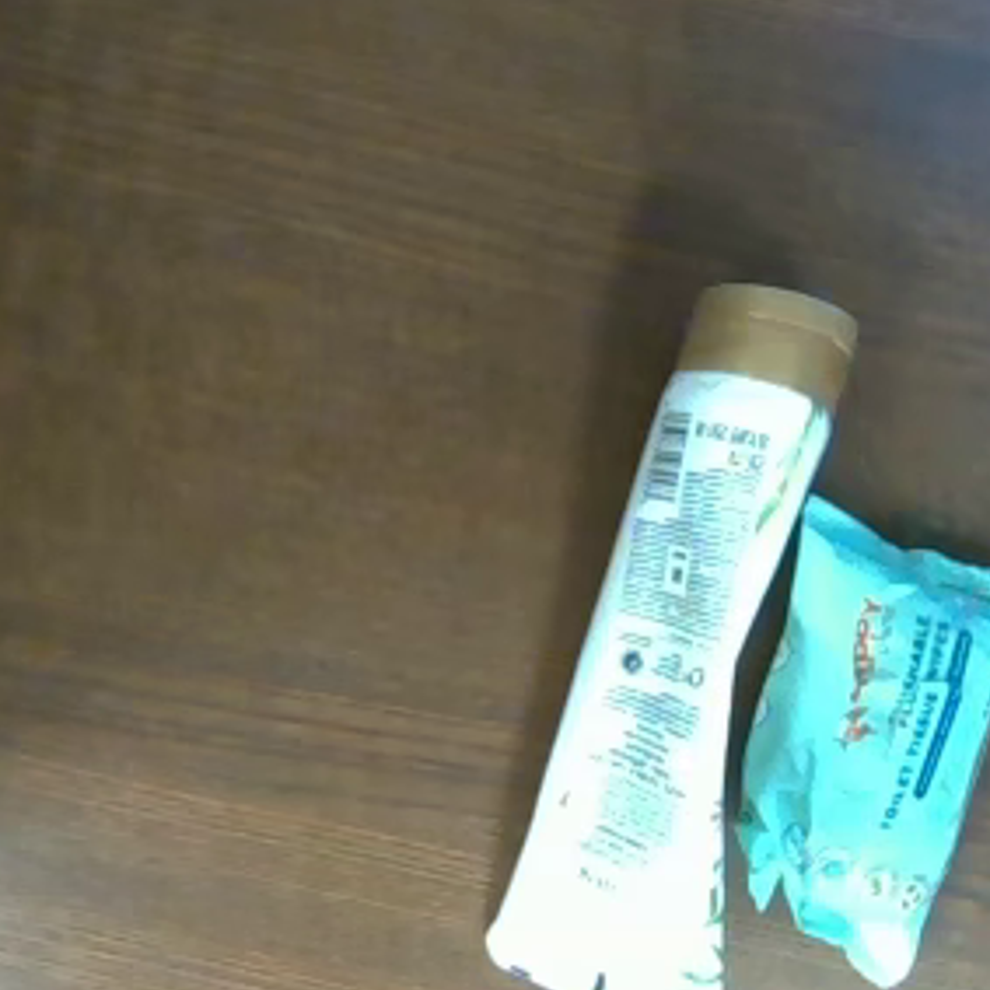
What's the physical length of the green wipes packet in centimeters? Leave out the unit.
11.4
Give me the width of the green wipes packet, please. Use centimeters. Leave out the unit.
6.3
